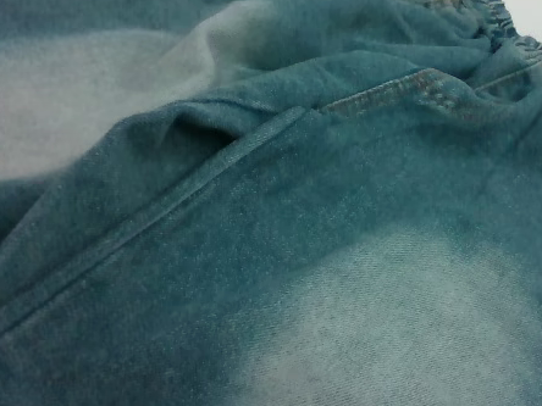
3D dist pixel <371, 350> to the waist @ <499, 20>: 29.9 centimetres
3D dist pixel <382, 332> to pixel <291, 370>: 4.4 centimetres
3D dist pixel <1, 79> to pixel <475, 391>: 21.4 centimetres
3D dist pixel <87, 256> to pixel <211, 259>: 4.6 centimetres
pixel <291, 370> depth (from camera): 24.0 centimetres
camera depth of the waist @ <499, 20>: 47.7 centimetres
camera range to pixel <87, 256>: 22.9 centimetres
pixel <371, 350> distance from viewpoint: 25.9 centimetres
